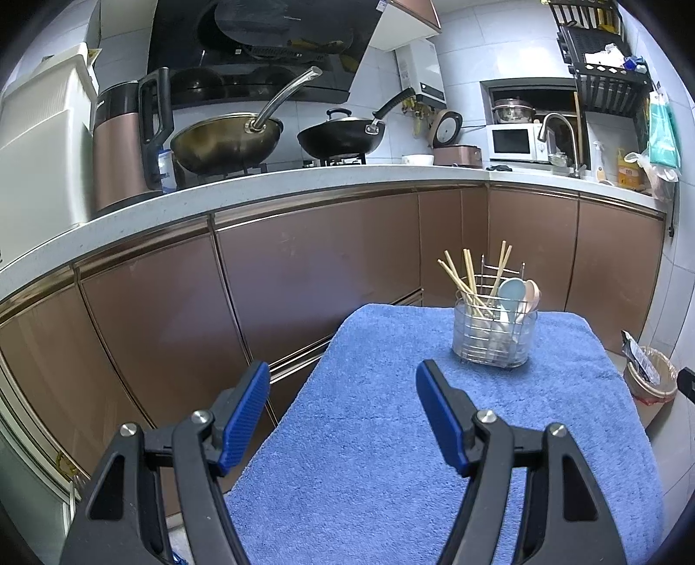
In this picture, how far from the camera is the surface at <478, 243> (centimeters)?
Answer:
106.7 cm
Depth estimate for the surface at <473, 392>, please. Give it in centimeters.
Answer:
35.6 cm
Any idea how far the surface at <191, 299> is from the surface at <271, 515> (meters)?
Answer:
0.353 m
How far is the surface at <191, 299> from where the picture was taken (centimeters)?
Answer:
40.2 cm
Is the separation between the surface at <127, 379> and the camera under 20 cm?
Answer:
No
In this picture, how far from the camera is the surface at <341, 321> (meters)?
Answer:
0.643 m
